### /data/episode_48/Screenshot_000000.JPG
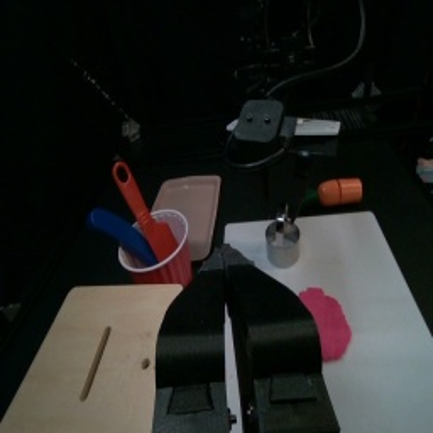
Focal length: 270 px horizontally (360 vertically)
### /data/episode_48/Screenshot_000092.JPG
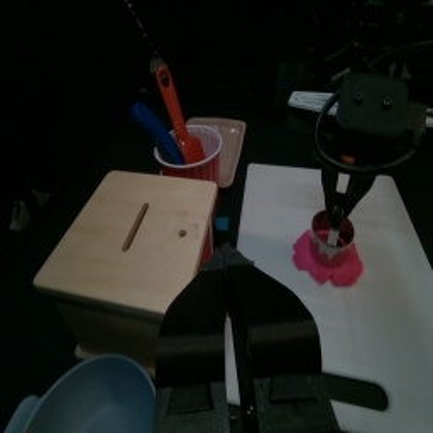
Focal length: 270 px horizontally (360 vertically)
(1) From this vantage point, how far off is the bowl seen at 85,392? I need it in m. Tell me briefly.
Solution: Close to 0.271 m.
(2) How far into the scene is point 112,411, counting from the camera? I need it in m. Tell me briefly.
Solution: About 0.278 m.
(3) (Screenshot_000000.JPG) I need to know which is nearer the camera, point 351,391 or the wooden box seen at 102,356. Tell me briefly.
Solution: Closer: the wooden box seen at 102,356
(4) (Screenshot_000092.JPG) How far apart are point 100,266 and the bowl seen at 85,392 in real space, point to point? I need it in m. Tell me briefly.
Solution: Close to 0.105 m.
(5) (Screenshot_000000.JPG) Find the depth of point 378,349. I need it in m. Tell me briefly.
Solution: Estimated at 0.333 m.
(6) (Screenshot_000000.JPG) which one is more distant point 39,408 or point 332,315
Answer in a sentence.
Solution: Point 332,315 is farther.
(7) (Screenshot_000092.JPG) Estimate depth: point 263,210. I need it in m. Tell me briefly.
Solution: Roughly 0.461 m from the viewpoint.
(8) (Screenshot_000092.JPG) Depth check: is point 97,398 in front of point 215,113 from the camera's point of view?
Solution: yes
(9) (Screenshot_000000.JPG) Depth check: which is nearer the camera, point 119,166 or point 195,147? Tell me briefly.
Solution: Going with point 119,166.
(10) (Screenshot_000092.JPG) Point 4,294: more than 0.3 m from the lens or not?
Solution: yes
